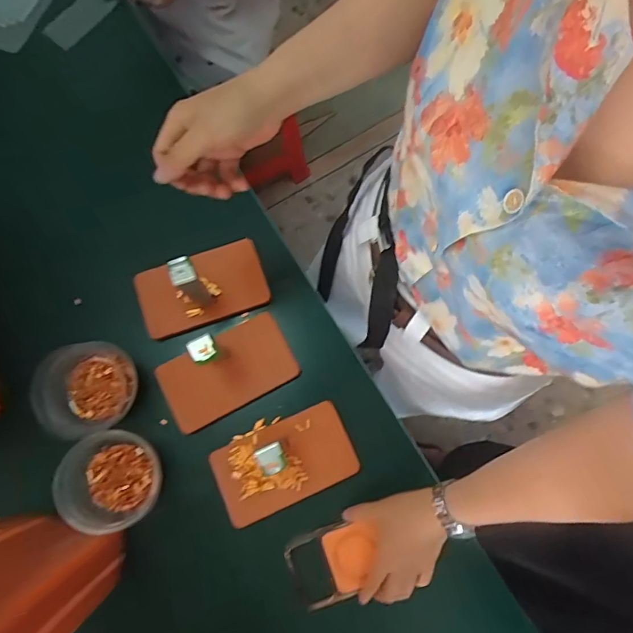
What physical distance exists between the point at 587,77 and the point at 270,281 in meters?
0.544

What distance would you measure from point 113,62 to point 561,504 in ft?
3.065

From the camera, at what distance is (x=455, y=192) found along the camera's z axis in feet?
0.821

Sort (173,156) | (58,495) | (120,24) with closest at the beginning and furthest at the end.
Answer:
(173,156)
(58,495)
(120,24)

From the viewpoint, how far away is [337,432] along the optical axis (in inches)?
22.87

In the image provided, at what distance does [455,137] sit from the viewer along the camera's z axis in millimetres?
233

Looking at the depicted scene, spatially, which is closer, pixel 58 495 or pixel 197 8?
pixel 58 495

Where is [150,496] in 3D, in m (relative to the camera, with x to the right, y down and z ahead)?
(-0.198, 0.215, 0.543)

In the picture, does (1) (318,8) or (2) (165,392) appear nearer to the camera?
(2) (165,392)

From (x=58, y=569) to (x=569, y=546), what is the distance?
0.547 metres

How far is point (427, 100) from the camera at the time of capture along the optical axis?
0.238m

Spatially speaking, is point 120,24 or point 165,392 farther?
point 120,24

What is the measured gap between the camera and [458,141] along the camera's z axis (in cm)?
23.3

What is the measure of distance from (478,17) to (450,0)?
2.2cm

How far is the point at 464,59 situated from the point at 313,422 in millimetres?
457

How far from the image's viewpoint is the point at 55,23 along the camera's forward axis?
2.336ft

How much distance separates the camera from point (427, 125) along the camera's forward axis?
0.244 m

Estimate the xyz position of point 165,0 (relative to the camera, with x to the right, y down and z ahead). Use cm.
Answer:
(-25.5, -53.3, 76.1)

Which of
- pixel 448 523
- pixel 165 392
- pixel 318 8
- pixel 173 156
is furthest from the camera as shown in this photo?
pixel 318 8

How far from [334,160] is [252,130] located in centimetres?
103.8

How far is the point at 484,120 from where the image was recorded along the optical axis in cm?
21.9

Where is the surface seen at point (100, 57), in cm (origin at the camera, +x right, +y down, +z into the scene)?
(-37.8, -45.2, 79.0)

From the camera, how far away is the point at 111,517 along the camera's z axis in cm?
52.5
